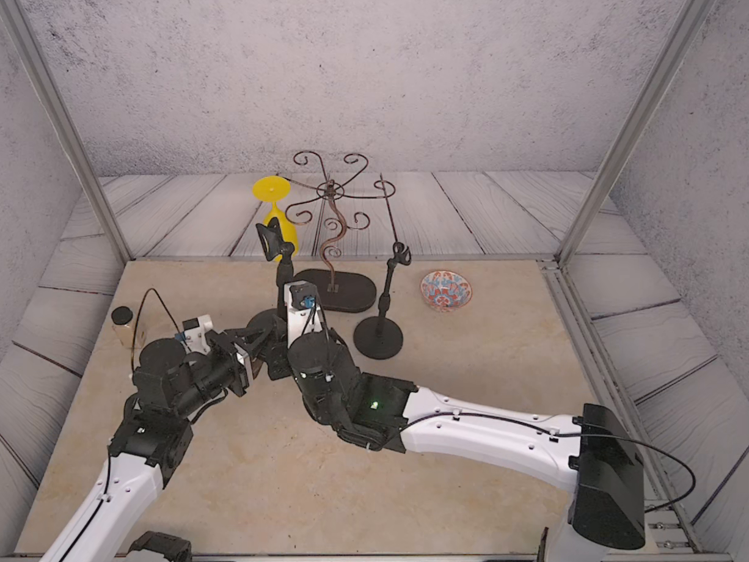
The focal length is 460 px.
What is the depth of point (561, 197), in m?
1.131
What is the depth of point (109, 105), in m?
0.953
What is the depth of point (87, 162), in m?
1.036
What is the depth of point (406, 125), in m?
0.993
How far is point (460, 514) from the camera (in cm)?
82.3
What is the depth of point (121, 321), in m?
0.989
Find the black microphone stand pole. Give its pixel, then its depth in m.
(399, 250), 0.924 m
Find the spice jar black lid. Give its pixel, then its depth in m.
(122, 314), 1.001 m
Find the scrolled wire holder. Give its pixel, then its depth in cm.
(332, 192), 92.0 cm
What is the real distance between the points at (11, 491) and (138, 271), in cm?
58.3
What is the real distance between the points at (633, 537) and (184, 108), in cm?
99.8
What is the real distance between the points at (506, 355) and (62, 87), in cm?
109.4
